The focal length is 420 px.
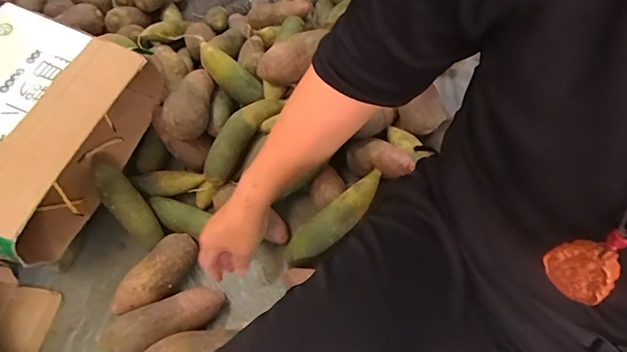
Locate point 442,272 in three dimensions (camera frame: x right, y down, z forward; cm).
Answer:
(9.4, 7.0, 30.2)

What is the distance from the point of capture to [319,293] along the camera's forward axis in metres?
0.28

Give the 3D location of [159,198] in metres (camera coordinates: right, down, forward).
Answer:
(-0.280, 0.040, 0.755)

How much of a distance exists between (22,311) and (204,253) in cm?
41.9

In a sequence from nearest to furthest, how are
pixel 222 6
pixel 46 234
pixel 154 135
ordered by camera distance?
pixel 46 234
pixel 154 135
pixel 222 6

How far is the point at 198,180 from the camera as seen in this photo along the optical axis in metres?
0.77

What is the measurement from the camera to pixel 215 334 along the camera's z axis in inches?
23.43

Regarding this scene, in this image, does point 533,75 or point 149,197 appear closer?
point 533,75

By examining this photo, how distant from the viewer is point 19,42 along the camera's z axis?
0.70m

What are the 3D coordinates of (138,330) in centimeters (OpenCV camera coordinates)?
(-24.9, 22.0, 59.1)

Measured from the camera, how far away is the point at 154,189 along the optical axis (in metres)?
0.76

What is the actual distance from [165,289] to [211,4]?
2.874ft

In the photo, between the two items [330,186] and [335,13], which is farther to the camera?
[335,13]

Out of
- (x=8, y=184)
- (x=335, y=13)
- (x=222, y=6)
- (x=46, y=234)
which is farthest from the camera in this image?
(x=222, y=6)

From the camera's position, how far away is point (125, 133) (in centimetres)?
81.9

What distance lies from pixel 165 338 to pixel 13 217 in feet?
0.87

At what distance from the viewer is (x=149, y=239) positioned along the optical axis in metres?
0.70

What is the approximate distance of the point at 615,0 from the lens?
160mm

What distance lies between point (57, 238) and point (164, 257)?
215mm

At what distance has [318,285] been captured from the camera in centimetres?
28.6

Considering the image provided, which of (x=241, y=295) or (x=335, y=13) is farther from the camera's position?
(x=335, y=13)

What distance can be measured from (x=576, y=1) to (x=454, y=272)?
196mm

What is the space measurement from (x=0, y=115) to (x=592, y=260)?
29.54 inches
